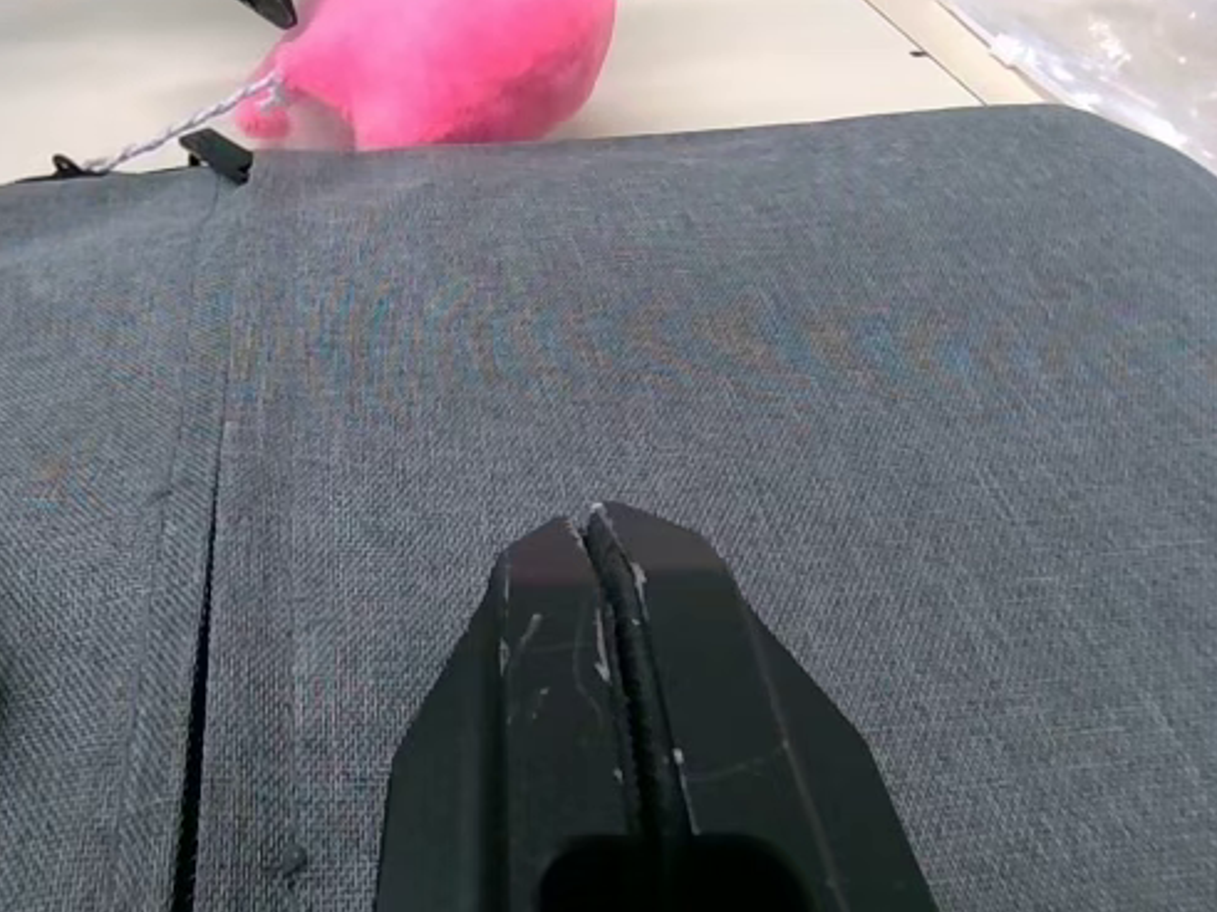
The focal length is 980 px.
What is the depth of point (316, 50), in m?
0.204
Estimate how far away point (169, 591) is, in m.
0.104
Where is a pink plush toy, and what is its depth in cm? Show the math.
Location: (457, 26)
Edges: (301, 16), (613, 16)
Span in pixels = 613 − 301 = 312 px
Real span ≈ 6.7 cm
Depth = focal length × real span ÷ span in pixels = 980 × 6.7 ÷ 312 = 21.0 cm
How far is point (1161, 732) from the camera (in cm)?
9.2
